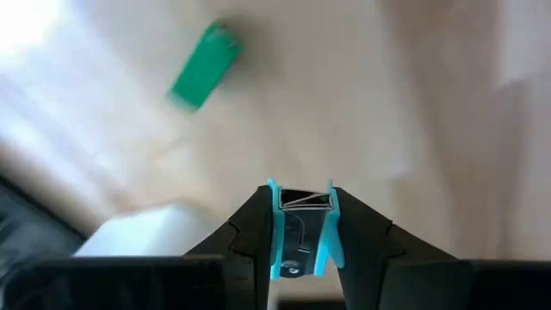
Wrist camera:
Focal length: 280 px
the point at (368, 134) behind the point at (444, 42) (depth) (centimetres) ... 3.7
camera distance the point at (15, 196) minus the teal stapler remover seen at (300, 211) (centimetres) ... 16.1
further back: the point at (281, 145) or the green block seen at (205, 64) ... point at (281, 145)
